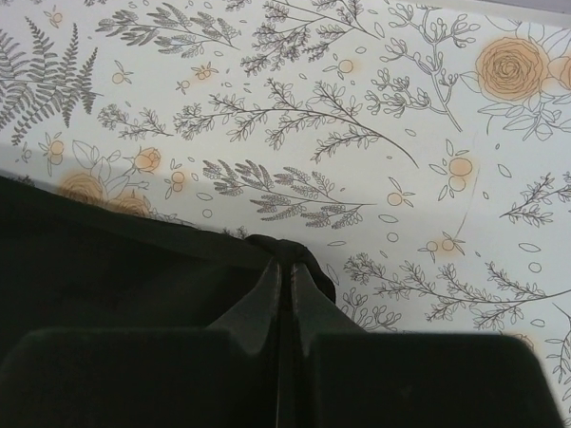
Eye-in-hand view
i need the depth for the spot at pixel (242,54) 24.9 cm
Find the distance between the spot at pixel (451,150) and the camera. 21.8 cm
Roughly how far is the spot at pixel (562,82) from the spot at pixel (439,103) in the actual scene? 6.9 cm
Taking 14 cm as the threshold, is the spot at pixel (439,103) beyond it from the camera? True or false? true
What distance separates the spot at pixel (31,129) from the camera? 27.3 cm
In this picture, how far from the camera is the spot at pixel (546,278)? 20.2 cm
